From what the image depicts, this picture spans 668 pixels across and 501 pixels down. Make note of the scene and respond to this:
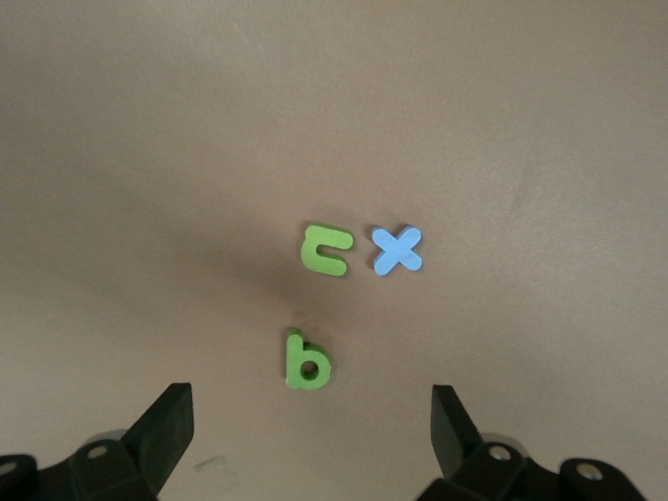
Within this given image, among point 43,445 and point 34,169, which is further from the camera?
point 43,445

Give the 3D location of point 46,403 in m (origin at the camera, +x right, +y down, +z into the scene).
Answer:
(-0.168, 0.086, 0.232)

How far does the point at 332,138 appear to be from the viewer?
0.649ft

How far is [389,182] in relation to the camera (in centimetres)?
20.3

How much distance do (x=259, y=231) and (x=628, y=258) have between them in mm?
195

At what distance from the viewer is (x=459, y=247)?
211mm

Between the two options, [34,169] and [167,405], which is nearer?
[167,405]

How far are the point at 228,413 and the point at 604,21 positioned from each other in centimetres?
27.9

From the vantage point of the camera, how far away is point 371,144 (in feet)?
0.65

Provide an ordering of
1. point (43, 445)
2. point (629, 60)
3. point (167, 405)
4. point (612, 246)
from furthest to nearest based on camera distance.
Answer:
point (43, 445)
point (612, 246)
point (629, 60)
point (167, 405)

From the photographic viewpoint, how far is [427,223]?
0.683ft

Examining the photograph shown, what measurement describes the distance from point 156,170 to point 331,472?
0.20m

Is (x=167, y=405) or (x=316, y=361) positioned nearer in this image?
(x=167, y=405)

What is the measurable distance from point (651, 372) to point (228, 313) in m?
0.24

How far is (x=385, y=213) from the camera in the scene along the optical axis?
0.679 feet

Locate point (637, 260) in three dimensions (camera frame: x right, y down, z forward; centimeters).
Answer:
(15.9, 0.3, 21.3)

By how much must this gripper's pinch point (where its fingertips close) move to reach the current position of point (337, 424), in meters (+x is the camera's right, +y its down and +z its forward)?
(0.010, 0.037, 0.072)

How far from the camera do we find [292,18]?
185 millimetres

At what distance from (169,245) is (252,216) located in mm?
46

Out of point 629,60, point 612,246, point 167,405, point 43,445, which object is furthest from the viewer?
point 43,445

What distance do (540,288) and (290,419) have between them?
158mm

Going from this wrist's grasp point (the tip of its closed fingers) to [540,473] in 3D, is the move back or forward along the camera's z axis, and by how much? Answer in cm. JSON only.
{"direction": "back", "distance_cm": 6.1}

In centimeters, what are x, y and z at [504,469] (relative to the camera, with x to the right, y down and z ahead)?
(4.1, 5.2, 9.8)

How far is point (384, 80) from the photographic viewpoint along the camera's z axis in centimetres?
19.2

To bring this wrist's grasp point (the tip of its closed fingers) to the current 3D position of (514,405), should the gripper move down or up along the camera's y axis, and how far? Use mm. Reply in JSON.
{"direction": "down", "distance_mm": 25}

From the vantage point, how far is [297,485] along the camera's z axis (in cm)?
24.7

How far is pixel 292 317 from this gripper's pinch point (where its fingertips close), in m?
0.06
